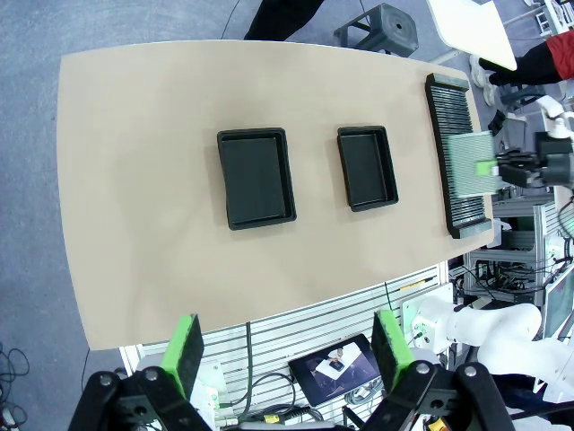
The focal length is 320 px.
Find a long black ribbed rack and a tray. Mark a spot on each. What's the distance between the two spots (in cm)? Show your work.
Long black ribbed rack: at (467, 220), depth ≈ 86.5 cm
Tray: at (254, 159), depth ≈ 64.1 cm
Difference across the image ≈ 61.9 cm
Depth difference = 86.5 - 64.1 = 22.4 cm
Distance = √(difference across the image² + depth difference²) = √(61.9² + 22.4²) = 65.8 cm
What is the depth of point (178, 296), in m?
0.58
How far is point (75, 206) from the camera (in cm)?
50.9
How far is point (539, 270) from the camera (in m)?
1.44
